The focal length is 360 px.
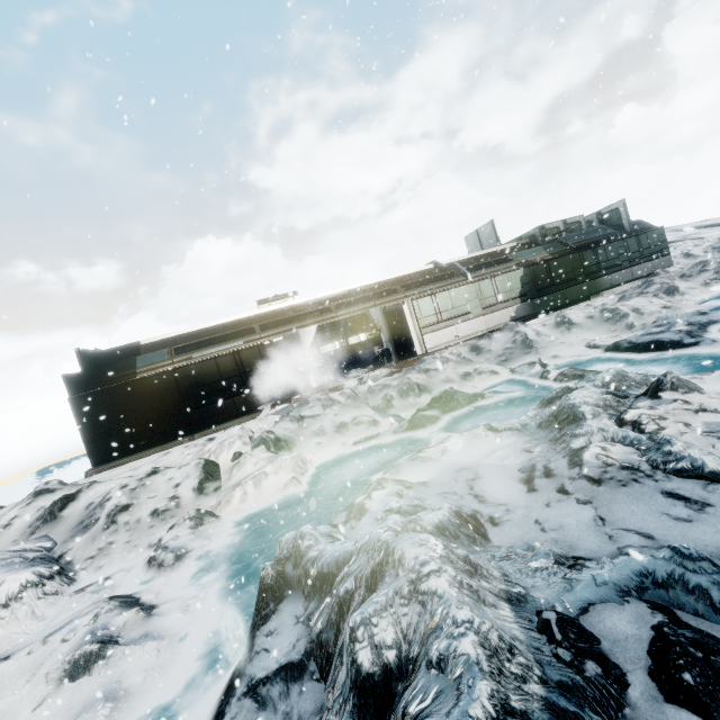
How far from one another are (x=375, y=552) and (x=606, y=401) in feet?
18.0

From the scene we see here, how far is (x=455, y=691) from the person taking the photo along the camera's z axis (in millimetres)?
1740

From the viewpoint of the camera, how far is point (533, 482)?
502 cm

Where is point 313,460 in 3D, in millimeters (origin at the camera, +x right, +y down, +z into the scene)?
(-1235, 2664, 9523)

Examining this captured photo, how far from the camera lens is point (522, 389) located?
10961 mm

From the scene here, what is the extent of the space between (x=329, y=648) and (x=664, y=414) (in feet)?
18.1

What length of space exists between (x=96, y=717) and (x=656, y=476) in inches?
250

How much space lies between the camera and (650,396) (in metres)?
6.18

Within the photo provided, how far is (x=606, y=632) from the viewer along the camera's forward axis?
2.21 meters

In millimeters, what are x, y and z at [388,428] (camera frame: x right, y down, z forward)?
(819, 1942, 10273)

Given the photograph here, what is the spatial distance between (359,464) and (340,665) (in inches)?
247

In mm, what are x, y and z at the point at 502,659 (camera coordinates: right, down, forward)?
(731, 1540, 1850)

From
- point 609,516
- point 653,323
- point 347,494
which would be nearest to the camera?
point 609,516

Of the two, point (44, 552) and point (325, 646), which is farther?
point (44, 552)

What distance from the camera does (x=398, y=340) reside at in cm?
1711

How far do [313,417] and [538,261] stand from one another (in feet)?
51.9

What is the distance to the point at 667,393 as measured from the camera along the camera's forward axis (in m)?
5.95

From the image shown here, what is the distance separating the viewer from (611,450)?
4.89 m

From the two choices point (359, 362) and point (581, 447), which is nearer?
point (581, 447)

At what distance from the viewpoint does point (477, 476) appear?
19.1ft

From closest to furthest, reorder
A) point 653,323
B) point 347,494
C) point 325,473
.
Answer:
point 347,494 → point 325,473 → point 653,323

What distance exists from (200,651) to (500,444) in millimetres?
5612

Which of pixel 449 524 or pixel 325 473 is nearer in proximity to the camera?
pixel 449 524
